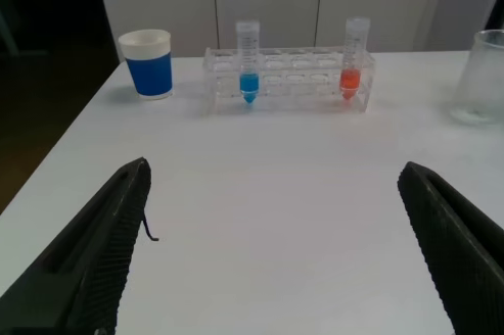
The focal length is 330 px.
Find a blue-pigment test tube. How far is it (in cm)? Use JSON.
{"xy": [247, 27], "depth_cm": 43.9}
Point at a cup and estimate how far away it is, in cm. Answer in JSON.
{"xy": [154, 73], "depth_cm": 50.7}
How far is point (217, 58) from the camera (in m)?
0.50
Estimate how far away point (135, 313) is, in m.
0.26
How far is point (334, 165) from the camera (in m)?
0.39
